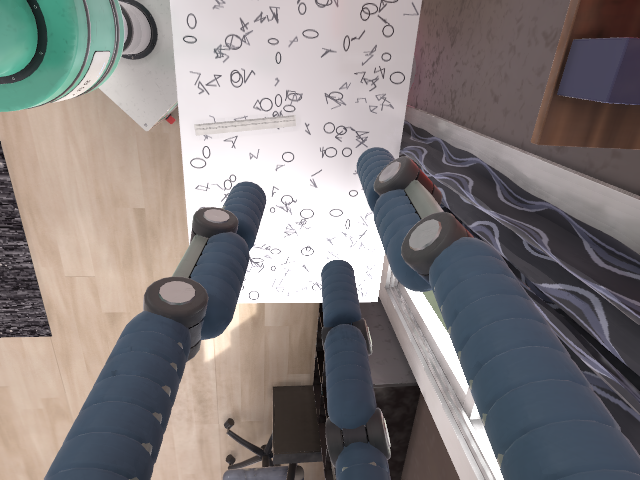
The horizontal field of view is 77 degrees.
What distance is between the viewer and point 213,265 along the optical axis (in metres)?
0.11

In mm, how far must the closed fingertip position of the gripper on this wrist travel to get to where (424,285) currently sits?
76

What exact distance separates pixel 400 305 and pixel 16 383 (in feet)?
7.68

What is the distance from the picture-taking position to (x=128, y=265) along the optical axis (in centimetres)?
217.3

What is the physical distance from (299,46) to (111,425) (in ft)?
4.12

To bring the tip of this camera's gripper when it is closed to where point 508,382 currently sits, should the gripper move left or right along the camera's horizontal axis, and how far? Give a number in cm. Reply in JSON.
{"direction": "right", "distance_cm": 2.6}

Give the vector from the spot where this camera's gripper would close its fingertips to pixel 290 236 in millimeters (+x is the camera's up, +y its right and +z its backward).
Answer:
(8, -105, -1261)

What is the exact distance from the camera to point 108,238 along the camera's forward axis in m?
2.10

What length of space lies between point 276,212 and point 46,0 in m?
0.83

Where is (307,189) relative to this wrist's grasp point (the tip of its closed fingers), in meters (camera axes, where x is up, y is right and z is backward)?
(0.166, -0.043, -1.194)

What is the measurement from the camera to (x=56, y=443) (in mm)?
2654

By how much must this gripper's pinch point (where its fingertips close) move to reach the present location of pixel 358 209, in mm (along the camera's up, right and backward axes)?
(102, 135, -1246)

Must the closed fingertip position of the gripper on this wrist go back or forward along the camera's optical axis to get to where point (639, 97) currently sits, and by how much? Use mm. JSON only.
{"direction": "forward", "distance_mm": 242}

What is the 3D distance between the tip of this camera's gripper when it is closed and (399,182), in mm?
53

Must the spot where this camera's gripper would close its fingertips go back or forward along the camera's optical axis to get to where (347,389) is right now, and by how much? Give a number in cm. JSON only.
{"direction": "back", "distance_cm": 4.0}

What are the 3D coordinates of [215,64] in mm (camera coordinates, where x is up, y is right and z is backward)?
(510, -303, -1168)

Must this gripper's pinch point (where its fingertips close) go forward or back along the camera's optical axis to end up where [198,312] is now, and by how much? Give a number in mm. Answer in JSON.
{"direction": "back", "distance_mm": 71}

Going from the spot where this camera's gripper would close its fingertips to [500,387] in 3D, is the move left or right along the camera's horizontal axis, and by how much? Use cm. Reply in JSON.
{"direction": "right", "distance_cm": 2.5}

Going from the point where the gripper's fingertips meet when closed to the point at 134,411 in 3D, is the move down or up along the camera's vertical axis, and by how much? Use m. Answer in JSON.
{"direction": "down", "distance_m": 0.035}

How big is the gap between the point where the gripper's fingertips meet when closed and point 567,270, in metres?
0.62
